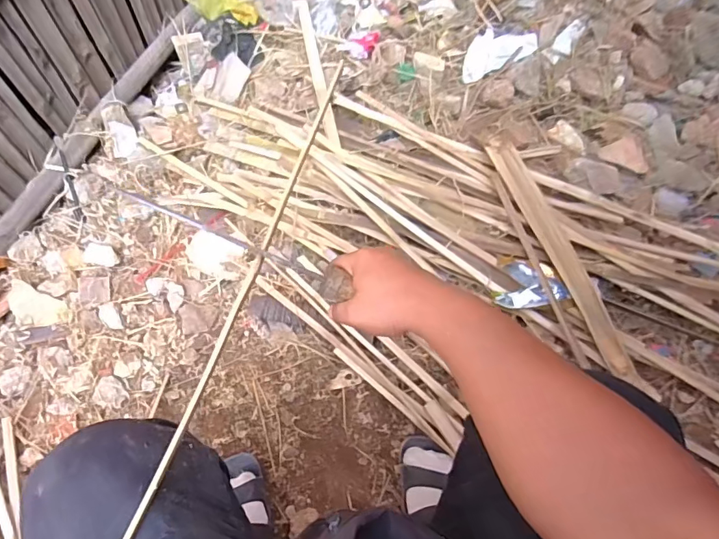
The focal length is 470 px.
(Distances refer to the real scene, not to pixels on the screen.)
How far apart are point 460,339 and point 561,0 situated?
1165mm

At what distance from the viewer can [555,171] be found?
1.00 m

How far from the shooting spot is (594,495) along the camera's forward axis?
30.4 centimetres

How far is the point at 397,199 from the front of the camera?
0.91m

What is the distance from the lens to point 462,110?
1076 millimetres

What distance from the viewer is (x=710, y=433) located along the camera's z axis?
2.631 ft

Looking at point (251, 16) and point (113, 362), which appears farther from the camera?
point (251, 16)

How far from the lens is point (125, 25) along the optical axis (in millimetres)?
1034

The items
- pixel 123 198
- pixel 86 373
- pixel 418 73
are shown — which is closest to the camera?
pixel 86 373

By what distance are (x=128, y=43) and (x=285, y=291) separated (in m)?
0.68

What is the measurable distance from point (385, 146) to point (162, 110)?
0.52m

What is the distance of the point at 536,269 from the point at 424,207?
0.23 m

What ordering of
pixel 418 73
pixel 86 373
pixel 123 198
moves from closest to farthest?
pixel 86 373 → pixel 123 198 → pixel 418 73

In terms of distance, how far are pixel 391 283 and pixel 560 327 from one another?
0.50 meters

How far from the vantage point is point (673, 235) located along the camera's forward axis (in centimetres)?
93.9

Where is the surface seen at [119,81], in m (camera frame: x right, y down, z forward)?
(-0.517, -0.397, 1.011)

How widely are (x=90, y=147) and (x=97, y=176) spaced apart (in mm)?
67

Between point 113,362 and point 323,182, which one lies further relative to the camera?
point 323,182

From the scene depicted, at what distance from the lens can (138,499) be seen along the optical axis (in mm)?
341

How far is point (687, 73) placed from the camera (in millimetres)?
1124

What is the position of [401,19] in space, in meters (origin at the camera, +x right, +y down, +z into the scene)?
(0.089, -0.580, 1.207)

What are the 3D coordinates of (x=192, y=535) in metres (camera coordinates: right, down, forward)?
(-0.136, 0.217, 0.352)

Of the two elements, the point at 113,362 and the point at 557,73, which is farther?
the point at 557,73
